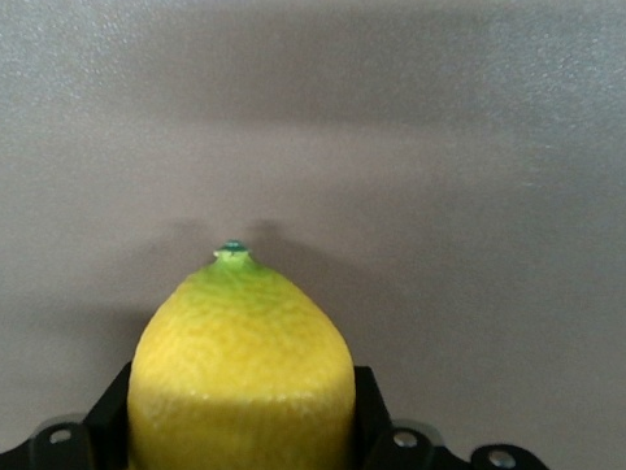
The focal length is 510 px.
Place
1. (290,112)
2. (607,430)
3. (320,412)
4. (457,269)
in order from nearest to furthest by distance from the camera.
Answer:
(320,412) < (290,112) < (457,269) < (607,430)

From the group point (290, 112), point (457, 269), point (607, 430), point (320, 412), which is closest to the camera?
point (320, 412)

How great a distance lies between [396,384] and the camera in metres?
0.169

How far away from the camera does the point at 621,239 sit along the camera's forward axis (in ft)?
0.523

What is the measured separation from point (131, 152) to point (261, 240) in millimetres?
44

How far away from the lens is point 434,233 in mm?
152

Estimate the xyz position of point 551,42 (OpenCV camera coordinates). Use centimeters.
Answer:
(6.4, -5.2, 13.8)

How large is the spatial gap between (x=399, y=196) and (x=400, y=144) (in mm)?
15

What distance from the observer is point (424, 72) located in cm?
13.7

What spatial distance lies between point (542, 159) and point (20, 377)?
171 millimetres

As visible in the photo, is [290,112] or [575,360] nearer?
[290,112]

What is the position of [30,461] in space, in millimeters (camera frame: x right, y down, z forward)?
(-59, 48, 103)

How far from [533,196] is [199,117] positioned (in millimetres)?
99

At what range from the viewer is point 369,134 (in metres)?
0.141

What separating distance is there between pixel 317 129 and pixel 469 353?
0.088 m

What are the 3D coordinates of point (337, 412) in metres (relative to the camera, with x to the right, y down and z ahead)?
(0.005, 0.041, 0.120)

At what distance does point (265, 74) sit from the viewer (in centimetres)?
13.2

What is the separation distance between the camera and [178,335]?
0.120m

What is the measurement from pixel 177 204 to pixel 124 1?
55 mm

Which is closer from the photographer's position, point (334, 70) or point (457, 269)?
point (334, 70)

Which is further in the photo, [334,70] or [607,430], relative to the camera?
[607,430]

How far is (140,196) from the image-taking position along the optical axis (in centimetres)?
13.9

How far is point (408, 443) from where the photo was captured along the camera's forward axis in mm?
115
